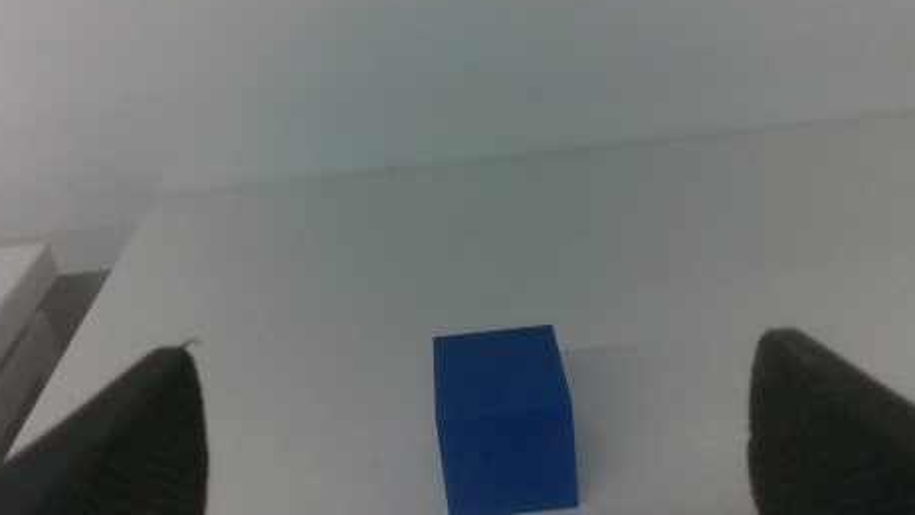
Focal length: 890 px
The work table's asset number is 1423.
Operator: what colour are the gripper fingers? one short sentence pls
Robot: The gripper fingers are black.
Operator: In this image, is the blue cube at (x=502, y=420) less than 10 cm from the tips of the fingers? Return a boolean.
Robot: False
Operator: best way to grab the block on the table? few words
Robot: Centre it, grip opposite sides gently
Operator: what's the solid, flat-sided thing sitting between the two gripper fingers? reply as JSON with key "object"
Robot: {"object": "cube"}
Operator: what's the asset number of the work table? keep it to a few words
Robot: Asset number 1423
